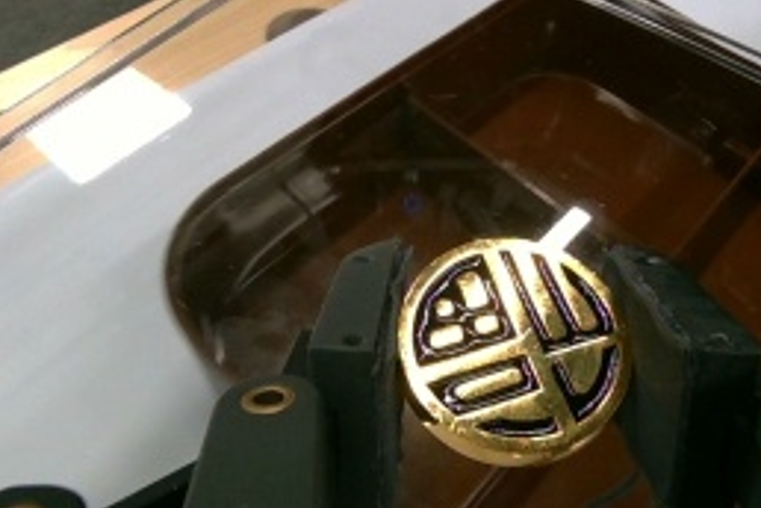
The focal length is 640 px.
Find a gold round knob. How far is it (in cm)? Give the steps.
Pixel: (511, 352)
Edge pixels: (514, 237), (514, 465)
Apparent size = 465 - 237 = 228 px
Actual size ~ 3.4 cm
Distance from the camera = focal length * actual size / apparent size = 640 * 3.4 / 228 = 9.5 cm
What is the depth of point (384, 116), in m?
0.261
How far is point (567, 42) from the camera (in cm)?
32.8
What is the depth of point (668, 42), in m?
0.296
